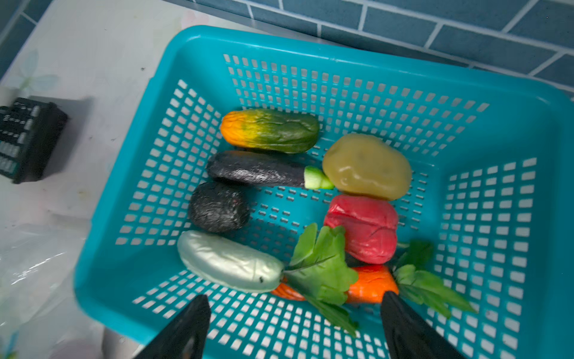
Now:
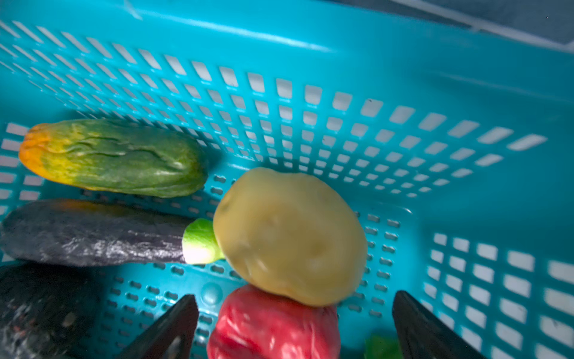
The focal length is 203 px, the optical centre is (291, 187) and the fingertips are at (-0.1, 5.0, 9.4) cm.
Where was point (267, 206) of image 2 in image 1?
[359, 148]
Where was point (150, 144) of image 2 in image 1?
[297, 118]
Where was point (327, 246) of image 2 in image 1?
[391, 170]
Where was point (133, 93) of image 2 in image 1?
[286, 92]
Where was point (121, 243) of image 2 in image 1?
[275, 170]
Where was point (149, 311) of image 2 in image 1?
[272, 222]
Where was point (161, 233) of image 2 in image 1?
[294, 168]
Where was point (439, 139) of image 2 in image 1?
[447, 109]
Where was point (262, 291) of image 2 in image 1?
[352, 193]
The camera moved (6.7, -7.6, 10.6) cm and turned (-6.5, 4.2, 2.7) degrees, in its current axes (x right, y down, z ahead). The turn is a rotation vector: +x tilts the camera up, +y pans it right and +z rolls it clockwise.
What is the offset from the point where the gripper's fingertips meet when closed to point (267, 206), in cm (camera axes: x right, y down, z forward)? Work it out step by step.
Match in image 1: (359, 148)
Lens distortion: small
Without the rotation = (359, 148) rotated by (6.5, -4.2, -2.7) degrees = (342, 122)
Disparity in y = 122 - 206 = -84 px
Pixels from centre = 122 - 187 = -65 px
Depth = (focal length * move down - pixels from centre * move ahead) / disparity = (203 * (-7.6) - (-65) * 10.6) / (-84) = (-1542.8 - (-689)) / (-84) = -853.8 / (-84) = 10.2 cm
Right of the camera = (x - centre x) * depth / focal length = (267 - 291) * 10.2 / 203 = -1.2 cm
Down from the camera = (y - centre y) * depth / focal length = (206 - 187) * 10.2 / 203 = 1.0 cm
From the fingertips = (right, down, depth) - fingertips = (-1.2, 1.0, 10.2) - (-0.1, 5.0, 9.4) = (-1.1, -4.0, 0.8) cm
Between the fingers? no
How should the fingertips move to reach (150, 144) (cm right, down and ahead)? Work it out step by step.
Match in image 1: (297, 118)
Lens distortion: small
Without the rotation = (297, 118) rotated by (6.5, -4.2, -2.7) degrees = (278, 91)
Disparity in x = 278 - 150 = 128 px
Pixels from centre = 278 - 291 = -13 px
Depth = (focal length * move right - pixels from centre * move ahead) / disparity = (203 * 6.7 - (-13) * 10.6) / 128 = (1360.1 - (-137.8)) / 128 = 1497.9 / 128 = 11.7 cm
Right of the camera = (x - centre x) * depth / focal length = (150 - 291) * 11.7 / 203 = -8.1 cm
Down from the camera = (y - centre y) * depth / focal length = (144 - 187) * 11.7 / 203 = -2.5 cm
From the fingertips = (right, down, depth) - fingertips = (-8.1, -2.5, 11.7) - (-0.1, 5.0, 9.4) = (-8.0, -7.5, 2.3) cm
Between the fingers? no
